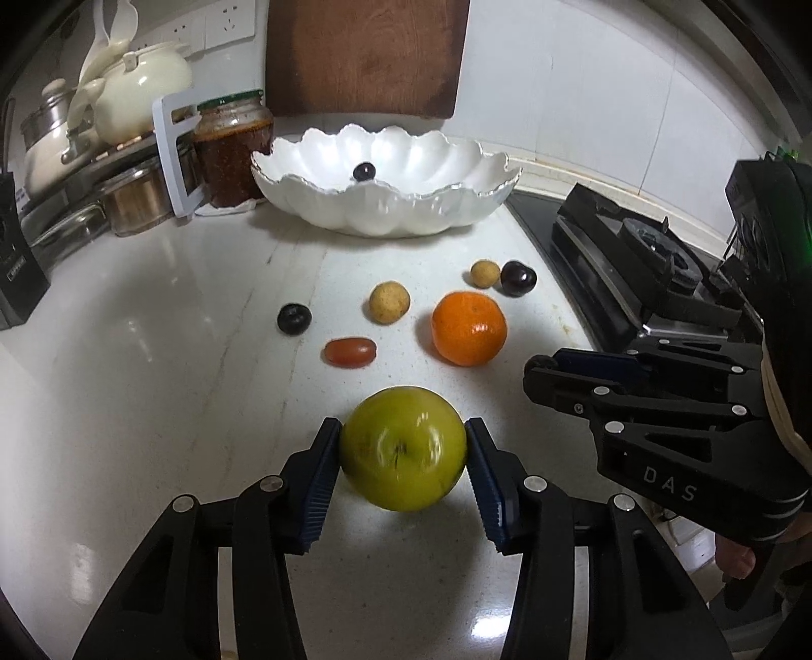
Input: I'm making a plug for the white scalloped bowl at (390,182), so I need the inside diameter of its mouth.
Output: roughly 271 mm
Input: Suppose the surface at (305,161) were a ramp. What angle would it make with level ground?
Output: roughly 57°
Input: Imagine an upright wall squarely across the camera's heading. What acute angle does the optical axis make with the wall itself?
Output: roughly 44°
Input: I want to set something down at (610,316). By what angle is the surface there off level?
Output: roughly 1°
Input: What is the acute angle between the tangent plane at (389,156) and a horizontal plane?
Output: roughly 48°
